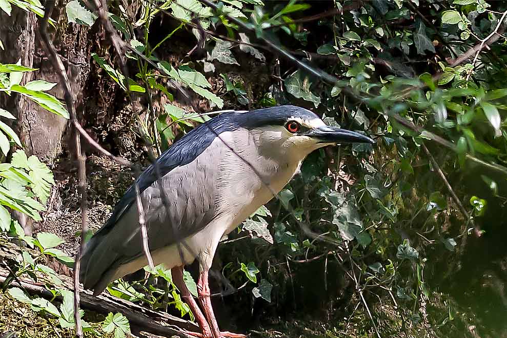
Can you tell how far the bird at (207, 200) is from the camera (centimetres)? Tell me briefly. The bird at (207, 200) appears at a camera distance of 113.4 centimetres.
